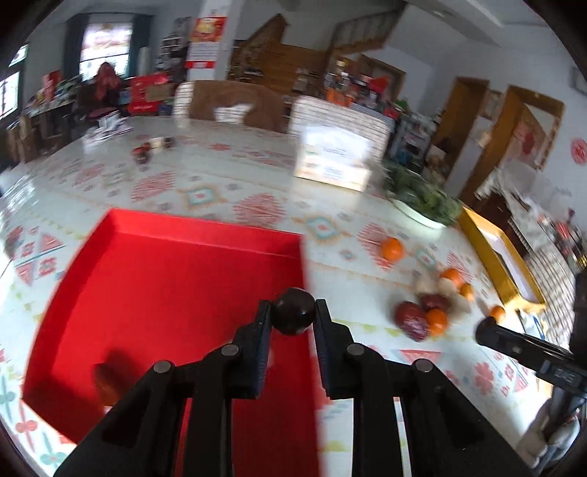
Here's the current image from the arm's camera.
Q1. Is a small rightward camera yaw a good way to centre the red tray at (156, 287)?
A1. no

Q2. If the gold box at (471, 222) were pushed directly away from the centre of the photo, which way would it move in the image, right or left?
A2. right

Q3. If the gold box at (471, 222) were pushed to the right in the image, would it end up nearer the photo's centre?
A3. no

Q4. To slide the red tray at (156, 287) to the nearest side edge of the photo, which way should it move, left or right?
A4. left

